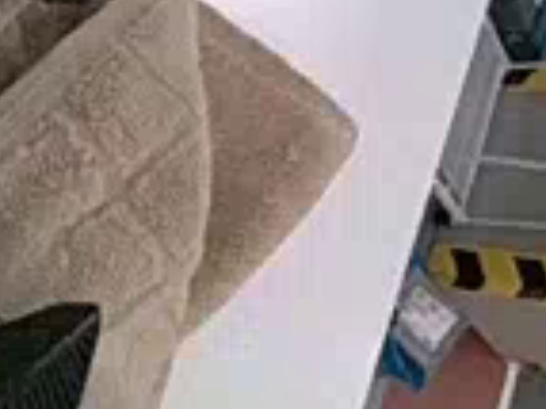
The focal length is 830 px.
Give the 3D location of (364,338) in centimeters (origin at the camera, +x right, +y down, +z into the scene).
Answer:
(5.2, 7.4, 46.2)

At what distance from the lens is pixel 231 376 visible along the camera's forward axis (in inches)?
14.85

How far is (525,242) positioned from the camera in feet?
7.007

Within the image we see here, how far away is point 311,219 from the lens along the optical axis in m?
0.414

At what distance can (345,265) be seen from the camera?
0.440 m

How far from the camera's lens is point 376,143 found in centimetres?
45.5

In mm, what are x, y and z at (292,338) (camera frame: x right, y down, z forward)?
(11, 64, 410)

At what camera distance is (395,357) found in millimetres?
2086

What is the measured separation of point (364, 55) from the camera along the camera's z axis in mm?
438

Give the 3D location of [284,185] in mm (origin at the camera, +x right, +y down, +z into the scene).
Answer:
(6, -8, 340)

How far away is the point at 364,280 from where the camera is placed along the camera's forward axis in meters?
0.457

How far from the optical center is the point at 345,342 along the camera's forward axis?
1.463ft
